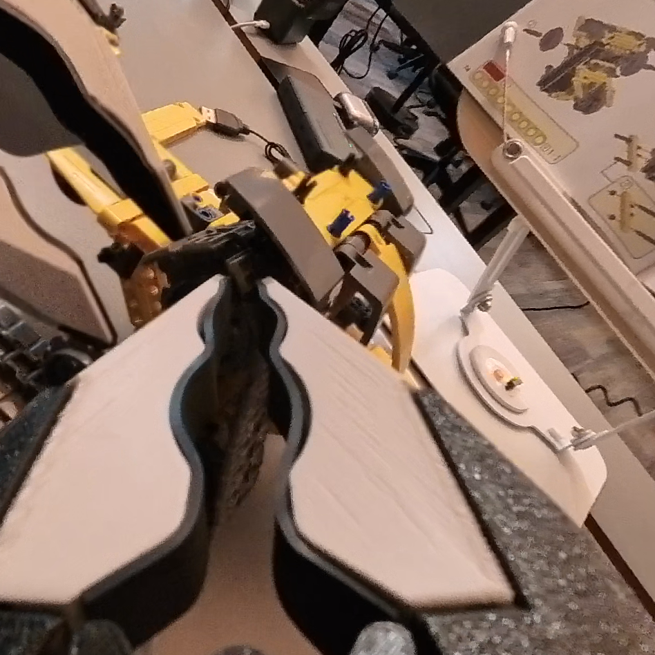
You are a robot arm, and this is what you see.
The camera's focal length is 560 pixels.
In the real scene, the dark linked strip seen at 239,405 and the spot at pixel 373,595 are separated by 108 mm, point to point.
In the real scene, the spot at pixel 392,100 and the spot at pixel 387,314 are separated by 3474 mm, point to point.
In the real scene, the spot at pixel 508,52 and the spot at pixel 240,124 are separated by 201 mm, point to point.
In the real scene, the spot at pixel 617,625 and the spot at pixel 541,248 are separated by 3977 mm, point to point.
